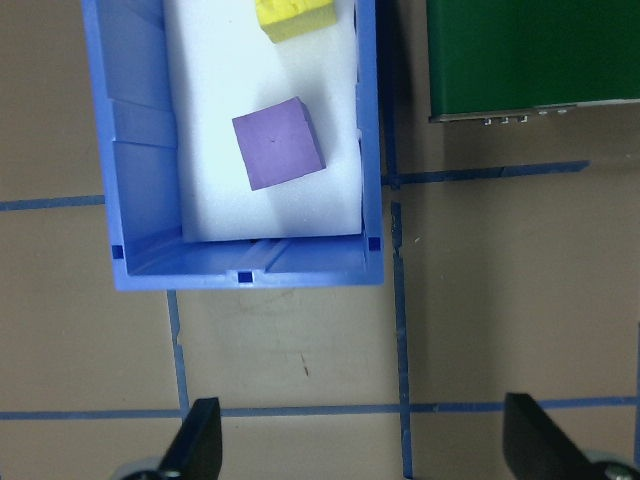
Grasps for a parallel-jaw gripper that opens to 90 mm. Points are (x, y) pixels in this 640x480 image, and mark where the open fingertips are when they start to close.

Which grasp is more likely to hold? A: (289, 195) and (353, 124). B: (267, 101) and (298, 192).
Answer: B

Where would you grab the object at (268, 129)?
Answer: [[239, 162], [327, 131]]

